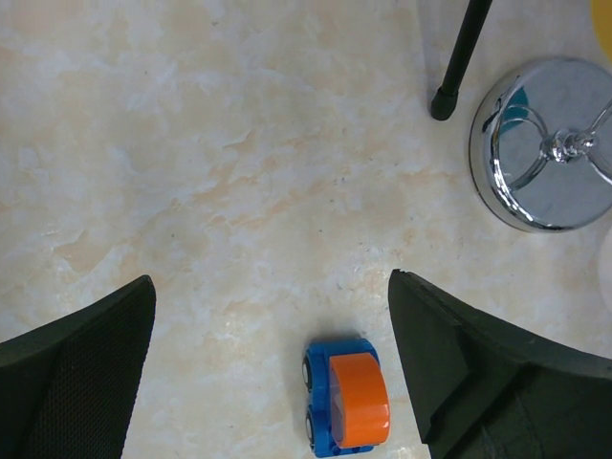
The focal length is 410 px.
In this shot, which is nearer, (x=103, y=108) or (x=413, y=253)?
(x=103, y=108)

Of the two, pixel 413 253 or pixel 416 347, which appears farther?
pixel 413 253

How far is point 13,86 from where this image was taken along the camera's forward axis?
0.283 m

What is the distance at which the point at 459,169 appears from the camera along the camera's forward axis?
1.177 feet

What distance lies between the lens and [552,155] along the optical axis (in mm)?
352

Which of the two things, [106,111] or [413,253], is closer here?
[106,111]

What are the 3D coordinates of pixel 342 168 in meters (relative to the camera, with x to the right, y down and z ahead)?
(0.029, -0.049, 0.338)

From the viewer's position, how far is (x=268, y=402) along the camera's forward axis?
34.3 cm

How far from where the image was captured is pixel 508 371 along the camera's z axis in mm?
77

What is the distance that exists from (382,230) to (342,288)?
58 mm

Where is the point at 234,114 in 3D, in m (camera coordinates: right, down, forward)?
(-0.056, -0.089, 0.317)

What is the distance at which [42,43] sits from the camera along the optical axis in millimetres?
284

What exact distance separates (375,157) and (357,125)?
3.0 cm

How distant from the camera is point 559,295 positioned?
1.278 ft

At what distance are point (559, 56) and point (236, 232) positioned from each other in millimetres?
315

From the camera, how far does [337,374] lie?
295 mm

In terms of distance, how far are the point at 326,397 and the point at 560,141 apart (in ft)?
0.919
